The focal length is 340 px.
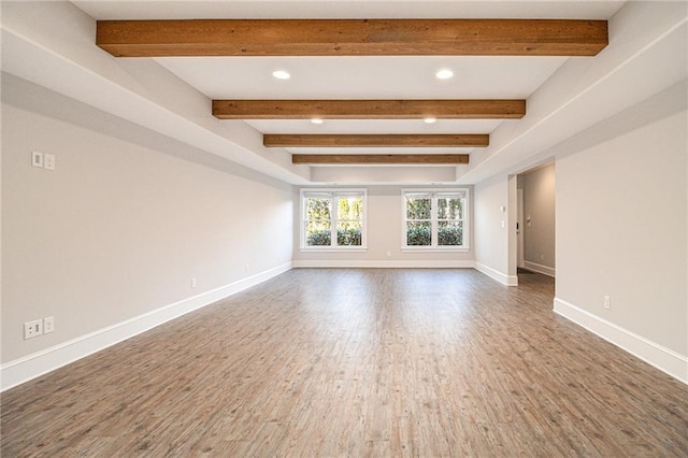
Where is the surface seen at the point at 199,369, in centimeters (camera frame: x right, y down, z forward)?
(-119, 116, 280)

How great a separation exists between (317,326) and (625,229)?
328cm

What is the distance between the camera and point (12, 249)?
2486 mm

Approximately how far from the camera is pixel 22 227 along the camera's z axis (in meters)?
2.55

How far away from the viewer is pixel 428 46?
245 cm

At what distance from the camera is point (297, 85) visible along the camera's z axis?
12.0 ft

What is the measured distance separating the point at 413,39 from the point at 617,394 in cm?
287

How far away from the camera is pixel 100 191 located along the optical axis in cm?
326

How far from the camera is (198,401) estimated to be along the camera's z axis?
229 centimetres

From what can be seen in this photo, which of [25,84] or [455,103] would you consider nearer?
[25,84]

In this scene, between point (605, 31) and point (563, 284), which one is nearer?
point (605, 31)

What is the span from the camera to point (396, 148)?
247 inches

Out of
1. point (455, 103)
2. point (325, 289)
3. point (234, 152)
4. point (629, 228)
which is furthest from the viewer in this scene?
point (325, 289)

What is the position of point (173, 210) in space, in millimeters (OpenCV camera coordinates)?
(-2175, -240, 4336)

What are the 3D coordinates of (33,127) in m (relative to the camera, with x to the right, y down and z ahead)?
(-2.40, -0.78, 2.62)

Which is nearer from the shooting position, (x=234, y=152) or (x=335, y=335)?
(x=335, y=335)

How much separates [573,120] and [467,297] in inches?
118

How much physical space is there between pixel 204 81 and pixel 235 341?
8.95ft

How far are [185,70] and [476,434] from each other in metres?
3.82

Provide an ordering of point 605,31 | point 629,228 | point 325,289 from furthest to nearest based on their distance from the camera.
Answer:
1. point 325,289
2. point 629,228
3. point 605,31

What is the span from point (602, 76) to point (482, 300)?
354 cm

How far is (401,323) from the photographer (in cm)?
407

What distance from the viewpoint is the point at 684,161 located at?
260 cm
